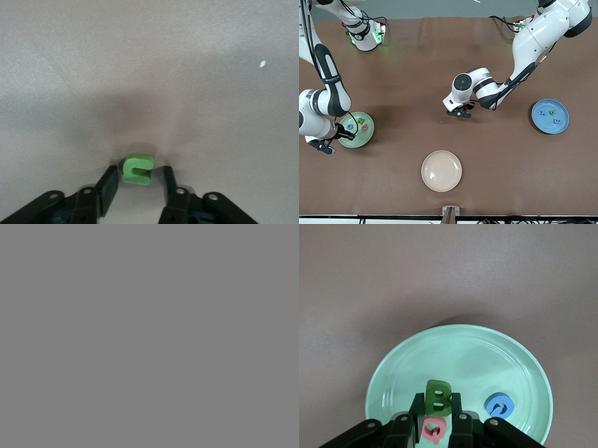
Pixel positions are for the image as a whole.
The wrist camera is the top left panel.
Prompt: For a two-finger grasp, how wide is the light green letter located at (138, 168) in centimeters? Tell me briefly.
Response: About 2.5 centimeters, judging by the image.

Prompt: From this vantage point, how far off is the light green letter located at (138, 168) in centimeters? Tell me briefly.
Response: 15.2 centimeters.

